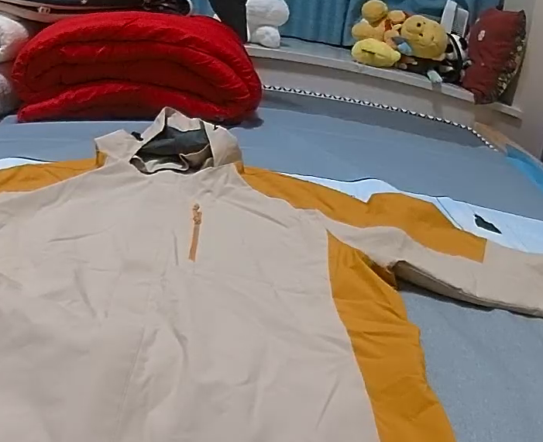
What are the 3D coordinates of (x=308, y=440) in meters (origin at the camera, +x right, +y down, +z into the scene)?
(0.029, 0.153, 0.314)

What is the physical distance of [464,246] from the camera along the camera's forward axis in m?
0.689

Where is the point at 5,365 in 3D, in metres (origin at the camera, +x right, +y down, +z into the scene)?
(-0.214, 0.107, 0.330)

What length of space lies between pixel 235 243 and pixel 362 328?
0.642 ft

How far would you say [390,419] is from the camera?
1.157ft

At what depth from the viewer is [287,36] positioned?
2083mm

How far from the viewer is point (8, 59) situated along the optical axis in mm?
983

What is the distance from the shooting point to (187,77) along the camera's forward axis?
1.020 m

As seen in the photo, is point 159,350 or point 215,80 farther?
point 215,80

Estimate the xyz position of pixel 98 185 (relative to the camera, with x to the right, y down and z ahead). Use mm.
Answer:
(-248, -60, 674)

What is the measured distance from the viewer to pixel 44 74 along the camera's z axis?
3.175 ft

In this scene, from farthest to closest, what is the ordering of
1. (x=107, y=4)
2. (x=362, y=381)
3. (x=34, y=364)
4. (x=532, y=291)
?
(x=107, y=4), (x=532, y=291), (x=362, y=381), (x=34, y=364)

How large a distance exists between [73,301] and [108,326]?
0.064m

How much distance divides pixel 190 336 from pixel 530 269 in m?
0.534

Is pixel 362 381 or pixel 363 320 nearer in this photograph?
pixel 362 381

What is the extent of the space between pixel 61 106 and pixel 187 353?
2.730ft

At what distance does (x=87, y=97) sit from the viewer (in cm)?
100.1

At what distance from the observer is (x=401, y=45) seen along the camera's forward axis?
1554 mm

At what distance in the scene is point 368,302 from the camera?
508 millimetres

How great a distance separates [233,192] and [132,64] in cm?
47.6

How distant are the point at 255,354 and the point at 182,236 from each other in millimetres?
233

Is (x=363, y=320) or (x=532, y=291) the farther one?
(x=532, y=291)

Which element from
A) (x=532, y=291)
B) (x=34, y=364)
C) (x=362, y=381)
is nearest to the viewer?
(x=34, y=364)
